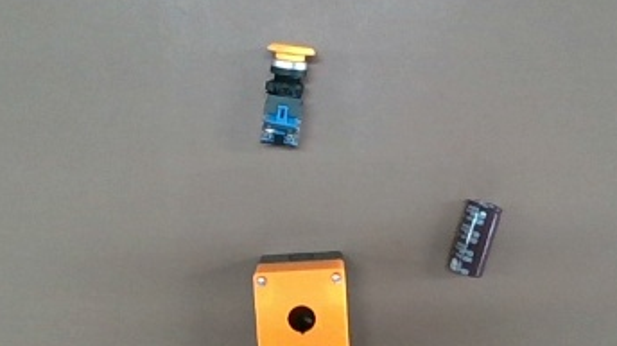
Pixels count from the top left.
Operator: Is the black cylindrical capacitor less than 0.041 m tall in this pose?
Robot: yes
